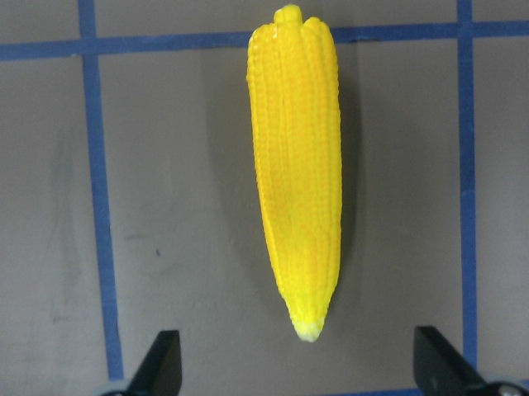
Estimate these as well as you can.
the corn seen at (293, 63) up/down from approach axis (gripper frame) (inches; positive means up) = 5
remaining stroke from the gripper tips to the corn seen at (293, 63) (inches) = 2
